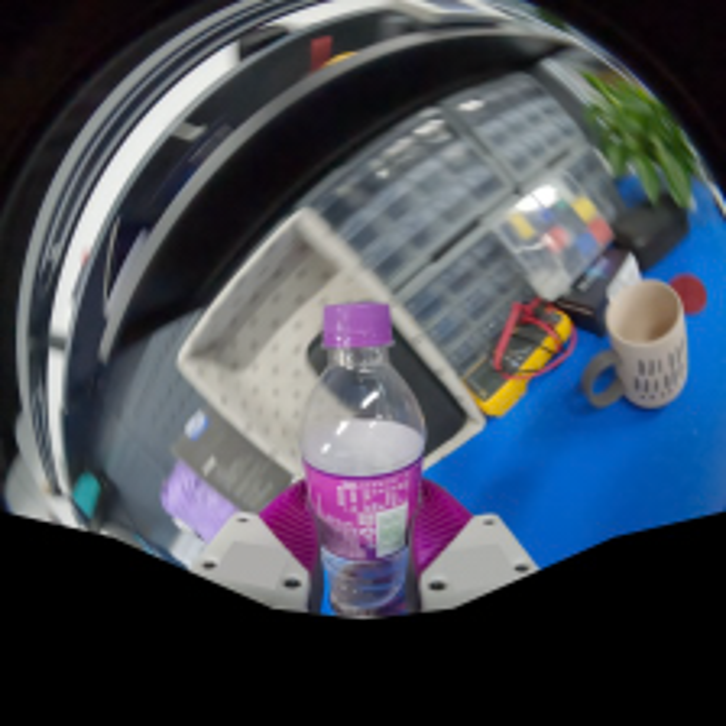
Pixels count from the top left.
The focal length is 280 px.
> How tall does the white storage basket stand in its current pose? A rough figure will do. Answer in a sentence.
As it sits, the white storage basket is 34 cm tall.
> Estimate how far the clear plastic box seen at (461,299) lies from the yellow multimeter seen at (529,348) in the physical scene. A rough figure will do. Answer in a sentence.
The distance from the yellow multimeter seen at (529,348) to the clear plastic box seen at (461,299) is 12 cm.
